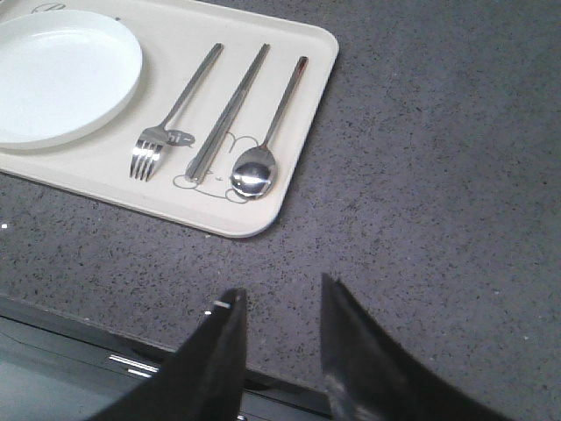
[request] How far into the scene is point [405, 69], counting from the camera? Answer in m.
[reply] 0.447
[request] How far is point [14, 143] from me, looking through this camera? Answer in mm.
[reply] 368
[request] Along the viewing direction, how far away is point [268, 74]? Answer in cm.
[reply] 43.8
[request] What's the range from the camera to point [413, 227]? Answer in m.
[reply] 0.345
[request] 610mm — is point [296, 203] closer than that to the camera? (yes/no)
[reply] Yes.
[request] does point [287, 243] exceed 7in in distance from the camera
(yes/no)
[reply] Yes.
